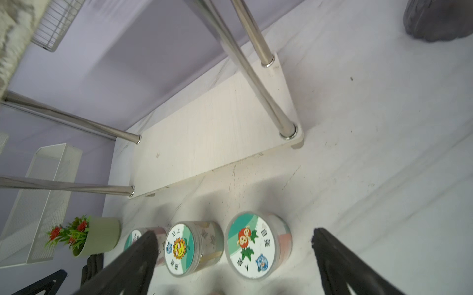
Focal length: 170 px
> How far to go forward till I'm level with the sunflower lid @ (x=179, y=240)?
Around 13.7 centimeters.
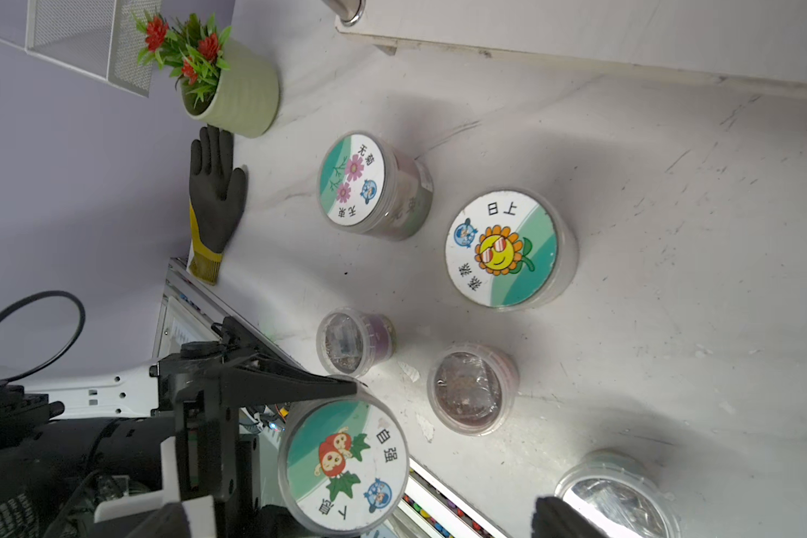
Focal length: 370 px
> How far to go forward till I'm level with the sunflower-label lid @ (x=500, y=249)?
Around 18.5 centimeters.
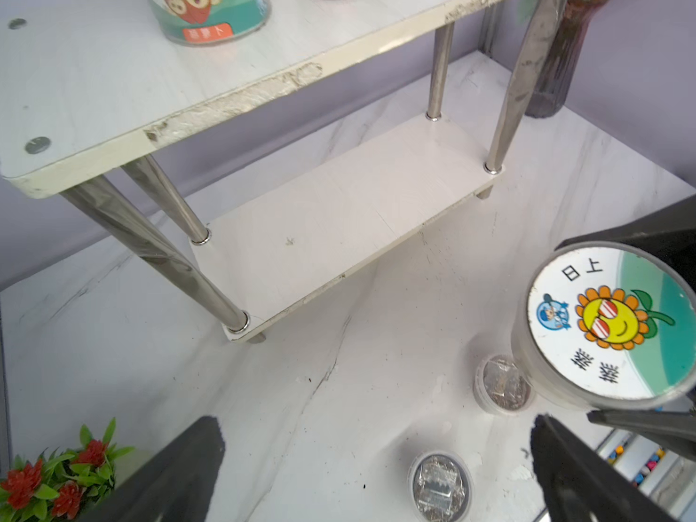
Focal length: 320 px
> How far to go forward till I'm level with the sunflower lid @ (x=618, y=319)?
Around 6.9 centimeters.
